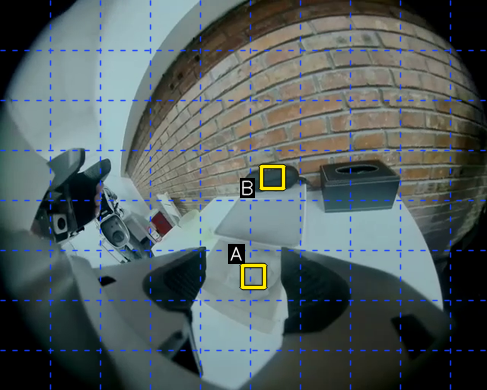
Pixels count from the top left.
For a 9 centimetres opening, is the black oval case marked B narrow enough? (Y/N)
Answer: Y
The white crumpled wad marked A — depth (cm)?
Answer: 19.1 centimetres from the camera.
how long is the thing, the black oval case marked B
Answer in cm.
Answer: It comes to about 15.2 centimetres.
